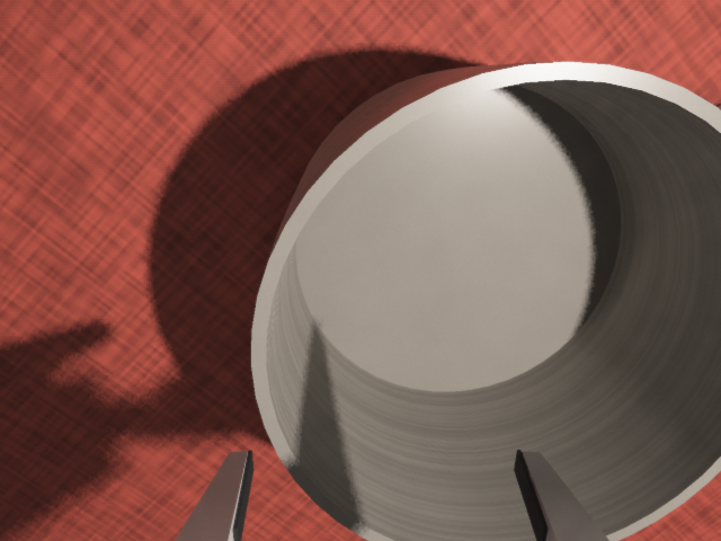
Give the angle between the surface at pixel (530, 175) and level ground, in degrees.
0 deg
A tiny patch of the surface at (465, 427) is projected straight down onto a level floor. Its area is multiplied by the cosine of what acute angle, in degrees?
85 deg
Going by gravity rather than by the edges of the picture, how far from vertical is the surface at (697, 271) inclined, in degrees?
5 deg
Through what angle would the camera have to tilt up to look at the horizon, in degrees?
68 deg
